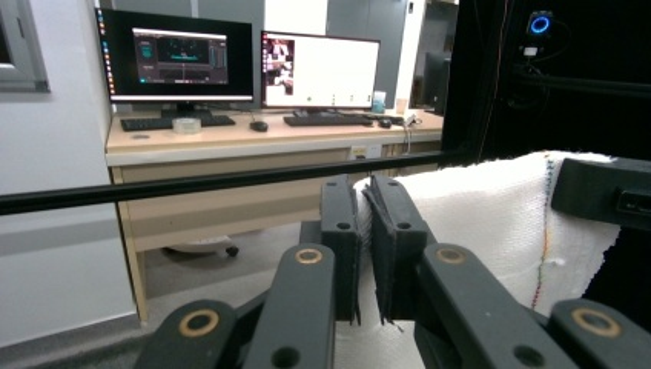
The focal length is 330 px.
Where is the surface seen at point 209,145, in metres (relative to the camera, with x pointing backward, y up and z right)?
(-1.188, 0.138, -0.411)

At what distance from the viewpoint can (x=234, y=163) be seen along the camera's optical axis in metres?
1.253

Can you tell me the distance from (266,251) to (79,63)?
1.221 meters

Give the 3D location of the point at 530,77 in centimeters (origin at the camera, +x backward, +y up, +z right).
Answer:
(-126.1, 40.6, 78.7)

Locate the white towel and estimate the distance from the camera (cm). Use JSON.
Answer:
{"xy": [476, 214], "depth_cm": 15.0}

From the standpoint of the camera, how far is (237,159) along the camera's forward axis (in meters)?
1.250

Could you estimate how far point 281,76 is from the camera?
1.587m

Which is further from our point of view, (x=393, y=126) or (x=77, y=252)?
(x=393, y=126)

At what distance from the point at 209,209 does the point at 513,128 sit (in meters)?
1.310

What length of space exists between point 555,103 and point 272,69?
3.910ft

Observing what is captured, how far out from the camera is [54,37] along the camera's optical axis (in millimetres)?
896

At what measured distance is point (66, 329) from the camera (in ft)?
3.882

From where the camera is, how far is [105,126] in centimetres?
112.5

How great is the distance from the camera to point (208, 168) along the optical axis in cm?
121.5

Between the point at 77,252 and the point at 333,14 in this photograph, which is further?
the point at 333,14

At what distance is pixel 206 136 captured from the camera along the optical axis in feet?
4.130

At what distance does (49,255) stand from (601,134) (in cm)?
191.1

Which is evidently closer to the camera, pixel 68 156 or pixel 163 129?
pixel 68 156
